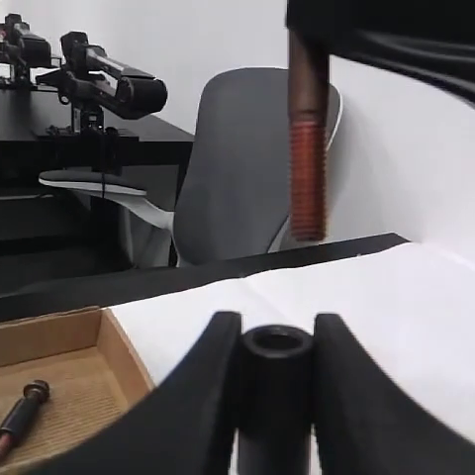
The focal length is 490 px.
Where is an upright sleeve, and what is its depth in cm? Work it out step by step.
Pixel: (276, 397)
Endpoints: (239, 399), (310, 401)
Size in the image = sqrt((310 - 239)**2 + (401 - 399)**2) = 71 px
Actual size ~ 1.5 cm
Distance = focal length * actual size / size in the image = 490 * 1.5 / 71 = 10.4 cm
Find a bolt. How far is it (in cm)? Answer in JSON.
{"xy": [308, 148], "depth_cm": 11.0}
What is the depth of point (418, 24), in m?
0.098
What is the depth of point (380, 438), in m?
0.067
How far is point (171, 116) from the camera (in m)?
1.574
